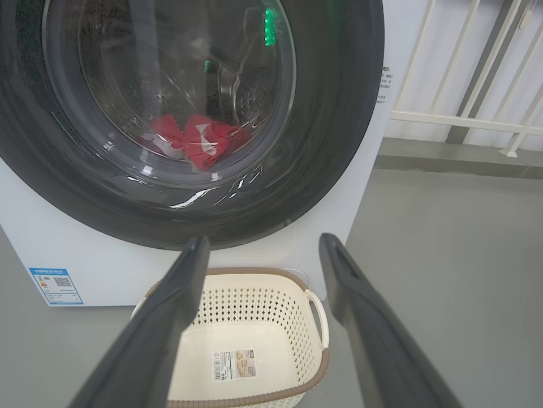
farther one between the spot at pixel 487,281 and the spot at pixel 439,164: The spot at pixel 439,164
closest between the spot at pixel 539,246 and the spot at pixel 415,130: The spot at pixel 539,246
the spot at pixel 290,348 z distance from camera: 51.7 centimetres
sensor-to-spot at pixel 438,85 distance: 115.1 centimetres
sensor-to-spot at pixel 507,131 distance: 123.1 centimetres
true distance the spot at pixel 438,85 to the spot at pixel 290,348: 119.7 centimetres
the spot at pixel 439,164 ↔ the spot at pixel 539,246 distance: 45.9 centimetres
